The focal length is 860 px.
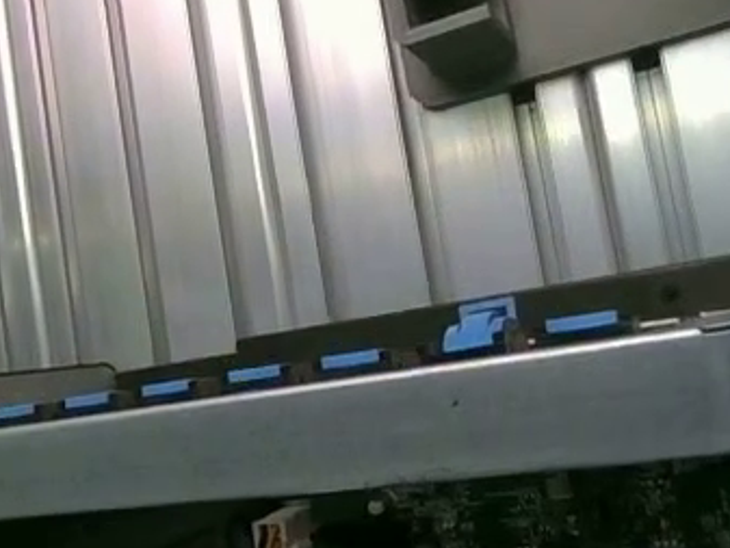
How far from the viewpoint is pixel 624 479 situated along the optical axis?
0.866 ft

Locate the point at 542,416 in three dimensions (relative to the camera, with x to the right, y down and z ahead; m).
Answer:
(0.025, 0.020, 0.123)

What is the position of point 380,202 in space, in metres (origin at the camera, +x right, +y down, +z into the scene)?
(0.005, -0.026, 0.314)

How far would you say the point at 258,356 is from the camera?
12.56 inches

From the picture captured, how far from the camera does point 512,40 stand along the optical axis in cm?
28.6

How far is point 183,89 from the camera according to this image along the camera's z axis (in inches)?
13.56

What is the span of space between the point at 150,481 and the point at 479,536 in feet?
0.526

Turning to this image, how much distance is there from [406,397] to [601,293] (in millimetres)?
155

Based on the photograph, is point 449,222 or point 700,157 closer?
point 700,157

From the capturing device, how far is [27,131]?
0.372m

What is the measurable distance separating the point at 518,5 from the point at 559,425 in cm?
20.9

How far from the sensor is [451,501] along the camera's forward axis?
283 mm

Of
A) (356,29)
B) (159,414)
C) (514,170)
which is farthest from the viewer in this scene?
(356,29)

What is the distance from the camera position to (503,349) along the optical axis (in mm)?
148

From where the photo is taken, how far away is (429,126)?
1.015 ft

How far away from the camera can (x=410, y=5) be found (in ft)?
0.895

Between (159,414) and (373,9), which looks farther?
(373,9)

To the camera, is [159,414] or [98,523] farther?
[98,523]

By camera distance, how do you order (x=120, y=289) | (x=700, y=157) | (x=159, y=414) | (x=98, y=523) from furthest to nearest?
(x=120, y=289) > (x=700, y=157) > (x=98, y=523) > (x=159, y=414)

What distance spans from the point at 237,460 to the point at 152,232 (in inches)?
8.76

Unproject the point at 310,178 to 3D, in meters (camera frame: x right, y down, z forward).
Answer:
(-0.021, -0.036, 0.324)

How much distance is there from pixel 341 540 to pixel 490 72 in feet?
0.557
